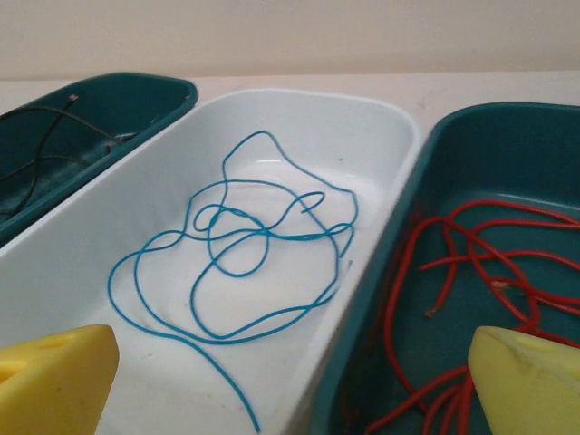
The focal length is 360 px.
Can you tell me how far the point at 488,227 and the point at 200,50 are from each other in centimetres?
40.6

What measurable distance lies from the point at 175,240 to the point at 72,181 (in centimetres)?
7.4

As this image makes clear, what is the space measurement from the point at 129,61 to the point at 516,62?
0.49 meters

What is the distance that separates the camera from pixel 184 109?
0.820 ft

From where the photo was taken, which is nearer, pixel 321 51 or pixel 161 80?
pixel 161 80

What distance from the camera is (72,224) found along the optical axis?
19.5 centimetres

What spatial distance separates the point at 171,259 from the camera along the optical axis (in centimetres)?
23.5

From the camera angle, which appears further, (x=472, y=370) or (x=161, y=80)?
(x=161, y=80)

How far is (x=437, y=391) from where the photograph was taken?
156 mm

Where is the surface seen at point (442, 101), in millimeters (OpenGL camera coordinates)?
(152, 114, -348)

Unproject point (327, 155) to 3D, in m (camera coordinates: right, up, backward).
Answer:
(0.030, 0.048, -0.275)

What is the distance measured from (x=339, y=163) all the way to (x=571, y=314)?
0.547 ft

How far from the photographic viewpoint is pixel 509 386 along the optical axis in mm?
79

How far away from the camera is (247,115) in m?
0.28

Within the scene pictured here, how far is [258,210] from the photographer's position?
25.9 centimetres

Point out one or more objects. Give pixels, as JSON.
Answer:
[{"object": "blue cable", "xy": [245, 254]}, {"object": "red cable", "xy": [474, 257]}, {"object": "black cable", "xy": [36, 163]}]

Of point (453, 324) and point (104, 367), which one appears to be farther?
point (453, 324)

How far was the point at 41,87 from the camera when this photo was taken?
1.735 ft
